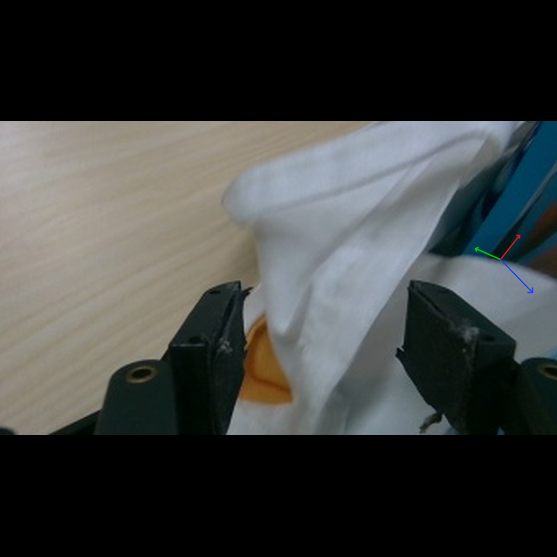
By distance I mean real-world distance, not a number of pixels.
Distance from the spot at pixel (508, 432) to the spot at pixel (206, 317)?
distance from the spot at pixel (206, 317) to the spot at pixel (508, 432) is roughly 67 millimeters
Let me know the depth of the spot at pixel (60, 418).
The range from the camera to the spot at pixel (60, 418) is 168 millimeters.
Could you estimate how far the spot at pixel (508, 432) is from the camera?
In camera coordinates, the spot at pixel (508, 432) has a depth of 66 millimeters.
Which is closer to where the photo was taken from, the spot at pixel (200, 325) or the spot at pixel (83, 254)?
Of the spot at pixel (200, 325) and the spot at pixel (83, 254), the camera is closer to the spot at pixel (200, 325).
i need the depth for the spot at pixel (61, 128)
The spot at pixel (61, 128) appears at a camera distance of 315 millimeters.
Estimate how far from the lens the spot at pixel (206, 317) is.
Measured from the camera, the spot at pixel (206, 317) is 83 millimeters away.
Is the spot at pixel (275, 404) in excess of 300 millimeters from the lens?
No
